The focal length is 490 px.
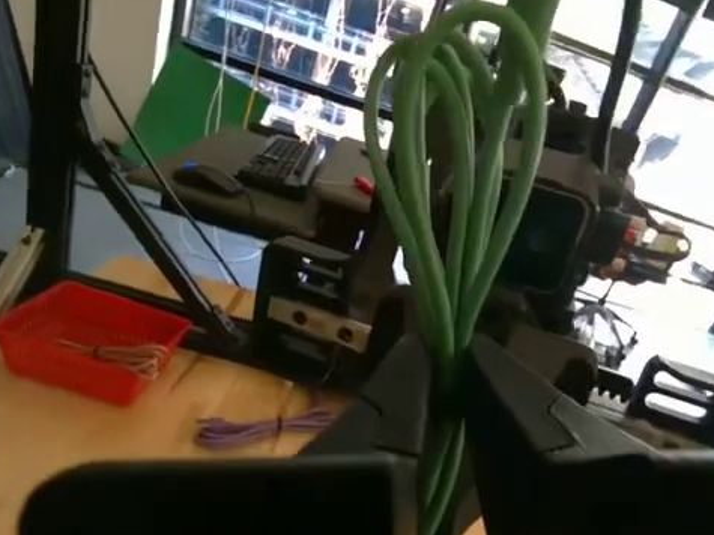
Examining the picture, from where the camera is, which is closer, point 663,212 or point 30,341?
point 30,341

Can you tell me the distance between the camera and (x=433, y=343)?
96 millimetres

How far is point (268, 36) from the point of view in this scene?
134.82 inches

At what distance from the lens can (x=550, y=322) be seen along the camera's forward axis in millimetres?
178

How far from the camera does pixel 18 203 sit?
2.701 metres

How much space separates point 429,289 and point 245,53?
380.2cm

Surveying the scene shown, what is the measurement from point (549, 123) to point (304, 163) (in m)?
1.063

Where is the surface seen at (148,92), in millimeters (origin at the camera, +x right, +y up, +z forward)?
(-1436, 1214, 3505)

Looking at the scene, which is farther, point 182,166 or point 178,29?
point 178,29

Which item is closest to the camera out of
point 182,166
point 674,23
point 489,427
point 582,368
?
point 489,427

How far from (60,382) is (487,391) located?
55.5cm

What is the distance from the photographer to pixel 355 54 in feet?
11.102

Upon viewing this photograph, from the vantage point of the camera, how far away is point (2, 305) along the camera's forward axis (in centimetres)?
55.4

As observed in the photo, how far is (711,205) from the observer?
137.47 inches

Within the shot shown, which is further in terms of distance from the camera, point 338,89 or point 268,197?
point 338,89

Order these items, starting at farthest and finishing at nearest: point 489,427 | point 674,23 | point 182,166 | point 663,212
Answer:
point 663,212 → point 674,23 → point 182,166 → point 489,427

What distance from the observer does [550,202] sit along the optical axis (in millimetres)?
163

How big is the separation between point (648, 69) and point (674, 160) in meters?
0.691

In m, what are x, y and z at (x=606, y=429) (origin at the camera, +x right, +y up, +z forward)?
(0.033, -0.022, 0.062)

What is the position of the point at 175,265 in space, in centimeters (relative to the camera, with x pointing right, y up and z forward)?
(-21.1, 0.3, 59.0)

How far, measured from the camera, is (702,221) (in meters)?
3.547

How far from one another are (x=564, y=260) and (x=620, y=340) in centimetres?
329.5

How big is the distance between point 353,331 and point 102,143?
1.595ft
